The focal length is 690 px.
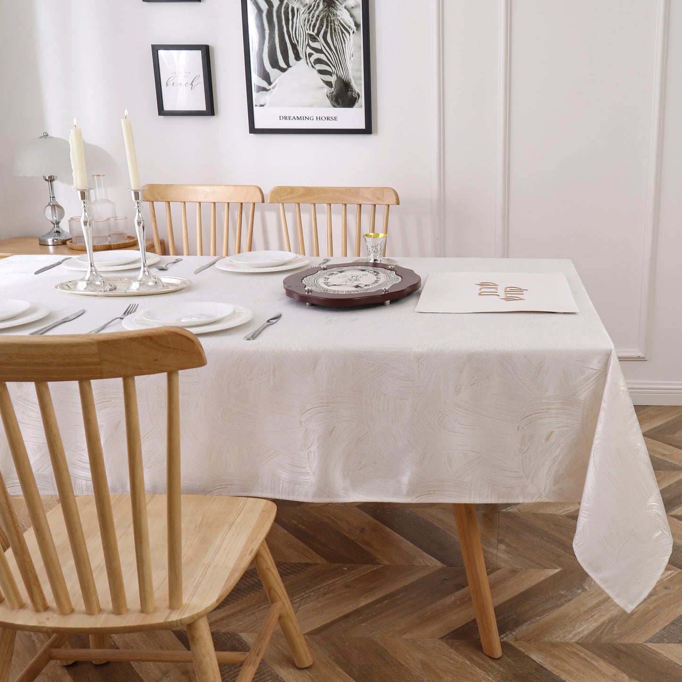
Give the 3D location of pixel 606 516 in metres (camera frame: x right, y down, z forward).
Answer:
(0.42, 0.27, 1.08)

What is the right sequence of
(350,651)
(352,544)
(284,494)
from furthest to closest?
(352,544) > (350,651) > (284,494)

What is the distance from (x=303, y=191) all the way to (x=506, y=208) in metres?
0.86

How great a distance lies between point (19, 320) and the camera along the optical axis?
1.25 m

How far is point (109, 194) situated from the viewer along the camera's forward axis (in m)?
2.82

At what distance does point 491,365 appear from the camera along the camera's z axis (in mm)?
1093

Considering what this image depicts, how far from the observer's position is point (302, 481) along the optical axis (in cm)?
117

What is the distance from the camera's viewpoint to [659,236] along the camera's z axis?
8.43ft

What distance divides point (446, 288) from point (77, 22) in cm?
204

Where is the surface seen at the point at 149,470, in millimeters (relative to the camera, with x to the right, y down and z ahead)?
(-332, 224, 1190)

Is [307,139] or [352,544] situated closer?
[352,544]

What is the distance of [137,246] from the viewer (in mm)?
2588

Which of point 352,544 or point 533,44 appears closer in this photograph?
point 352,544

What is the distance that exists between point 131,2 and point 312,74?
29.1 inches

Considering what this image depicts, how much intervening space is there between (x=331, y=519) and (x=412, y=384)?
96cm

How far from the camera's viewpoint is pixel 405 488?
1154mm

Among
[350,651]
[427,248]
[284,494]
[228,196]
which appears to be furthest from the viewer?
[427,248]

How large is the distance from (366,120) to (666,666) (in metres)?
2.01

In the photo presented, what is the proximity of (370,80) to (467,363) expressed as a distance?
179cm

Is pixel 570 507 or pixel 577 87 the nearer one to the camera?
pixel 570 507

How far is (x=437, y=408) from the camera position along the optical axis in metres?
1.12

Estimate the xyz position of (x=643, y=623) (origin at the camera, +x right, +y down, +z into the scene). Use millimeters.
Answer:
(655, 612, 1485)

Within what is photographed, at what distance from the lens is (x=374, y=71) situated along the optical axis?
2572mm
